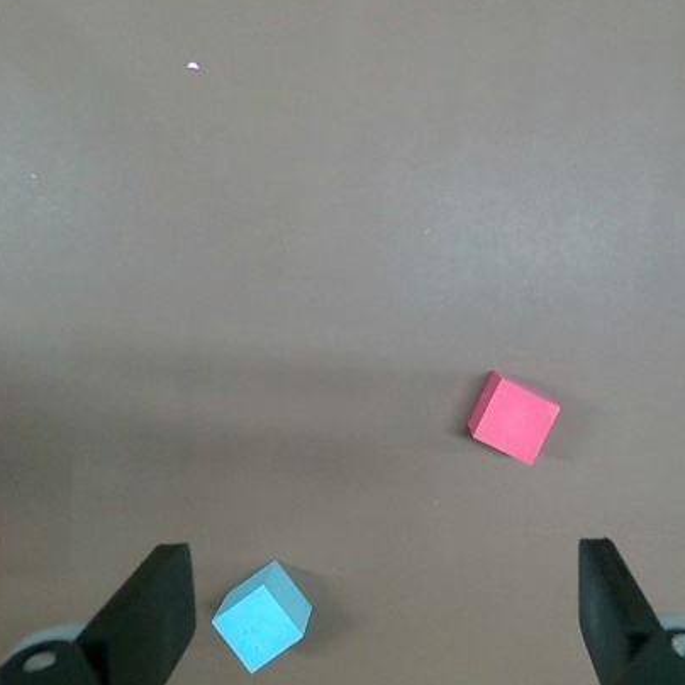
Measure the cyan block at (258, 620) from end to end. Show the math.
Actual span: about 7.6 cm
Endpoints: (229, 643), (299, 590)
Span in pixels = sqrt((299 - 229)^2 + (643 - 590)^2) = 88 px
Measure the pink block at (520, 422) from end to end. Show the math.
Actual span: about 6.7 cm
Endpoints: (479, 402), (547, 436)
Span in pixels = sqrt((547 - 479)^2 + (436 - 402)^2) = 76 px
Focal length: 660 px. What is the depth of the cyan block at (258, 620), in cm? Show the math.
Depth = focal length * actual span / span in pixels = 660 * 7.6 / 88 = 57.0 cm
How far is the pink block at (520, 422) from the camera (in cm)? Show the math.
Depth = focal length * actual span / span in pixels = 660 * 6.7 / 76 = 58.2 cm
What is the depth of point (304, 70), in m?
0.63
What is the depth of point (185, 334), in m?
0.64
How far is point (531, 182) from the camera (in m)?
0.63
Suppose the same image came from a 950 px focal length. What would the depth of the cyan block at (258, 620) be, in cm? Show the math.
Depth = focal length * actual span / span in pixels = 950 * 7.6 / 88 = 82.0 cm
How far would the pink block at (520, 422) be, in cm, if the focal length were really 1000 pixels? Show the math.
Depth = focal length * actual span / span in pixels = 1000 * 6.7 / 76 = 88.2 cm
